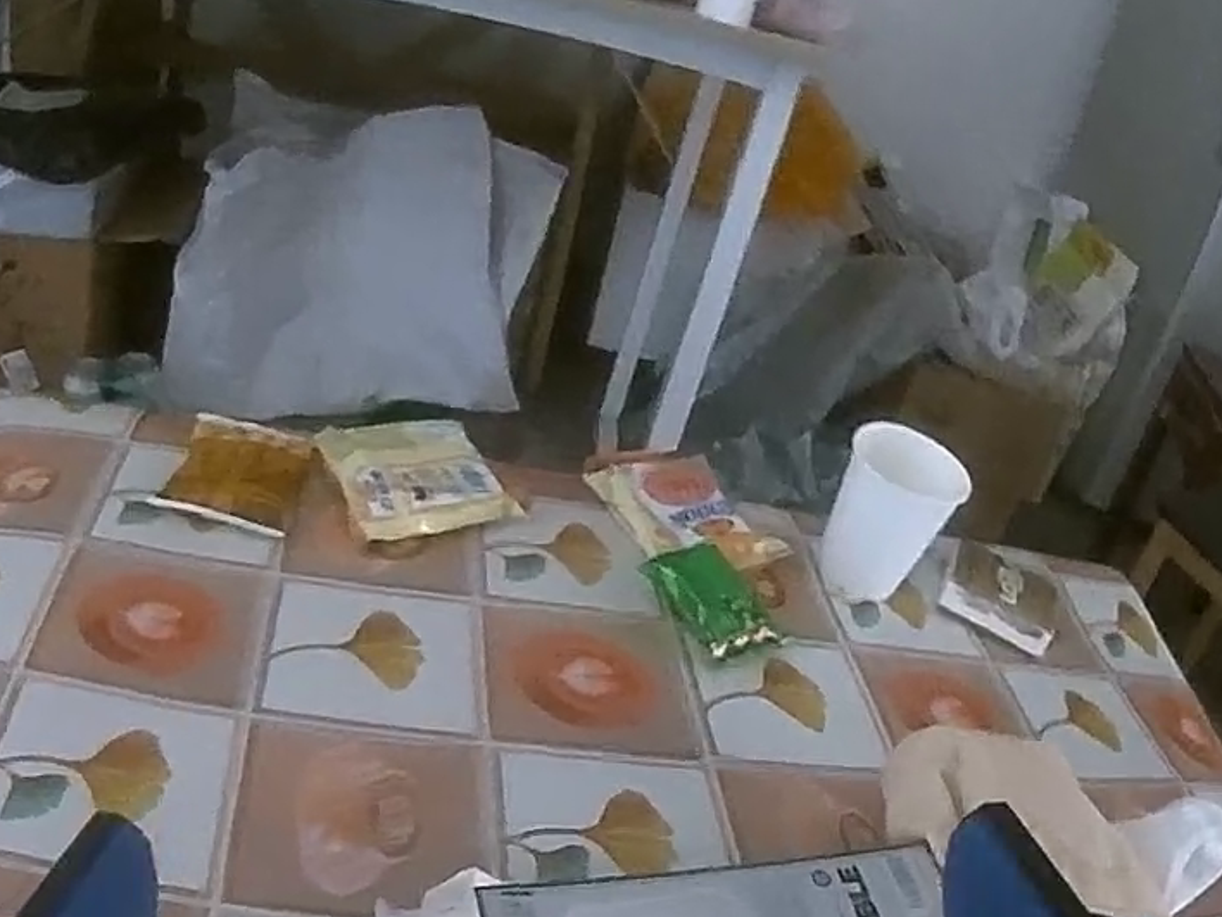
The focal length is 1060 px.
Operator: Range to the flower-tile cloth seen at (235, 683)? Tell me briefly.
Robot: The flower-tile cloth seen at (235, 683) has a depth from the camera of 43.0 cm.
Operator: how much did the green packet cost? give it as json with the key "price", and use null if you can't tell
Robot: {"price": null}
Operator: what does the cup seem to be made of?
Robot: it looks like it's made of paper.
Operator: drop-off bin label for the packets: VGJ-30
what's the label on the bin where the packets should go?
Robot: the packets should go in the bin labelled VGJ-30.
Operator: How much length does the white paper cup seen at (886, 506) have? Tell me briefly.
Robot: End to end, the white paper cup seen at (886, 506) spans about 10.4 cm.
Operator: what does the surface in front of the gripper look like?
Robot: it's a table covered in a checked pattern of squares with flowers and leaves on them.
